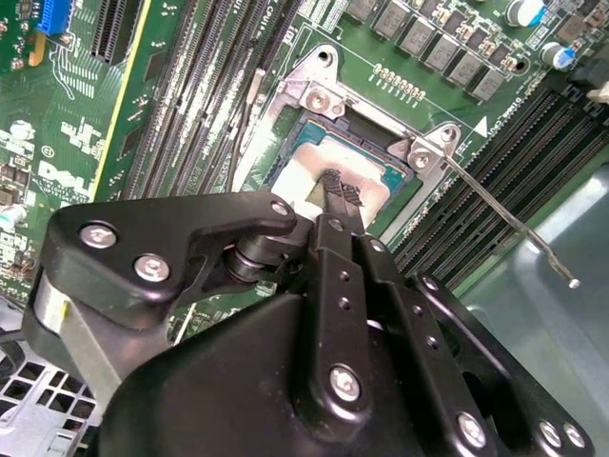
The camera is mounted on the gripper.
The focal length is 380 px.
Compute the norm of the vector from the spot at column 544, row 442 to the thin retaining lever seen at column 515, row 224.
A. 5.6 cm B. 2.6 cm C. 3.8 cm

A. 5.6 cm

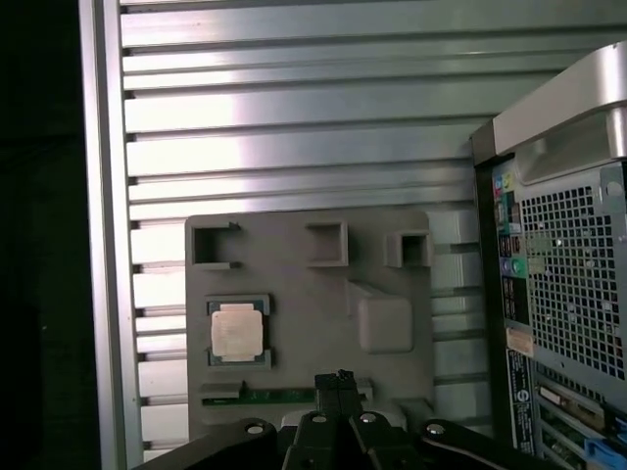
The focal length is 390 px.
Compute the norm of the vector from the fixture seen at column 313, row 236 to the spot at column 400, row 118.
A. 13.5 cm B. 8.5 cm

A. 13.5 cm

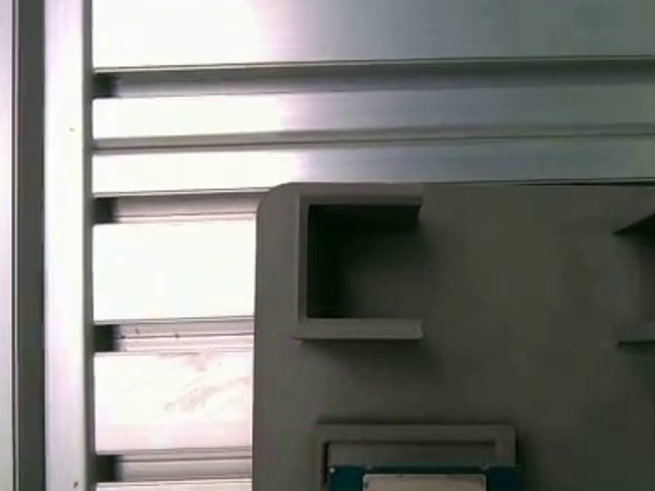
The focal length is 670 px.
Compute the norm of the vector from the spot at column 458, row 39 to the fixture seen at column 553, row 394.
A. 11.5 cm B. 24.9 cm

A. 11.5 cm

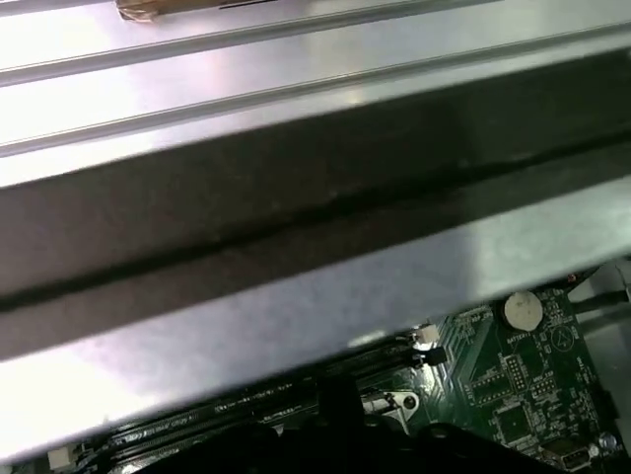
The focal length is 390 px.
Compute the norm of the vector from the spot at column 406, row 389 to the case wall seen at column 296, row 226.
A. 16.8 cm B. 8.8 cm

A. 16.8 cm

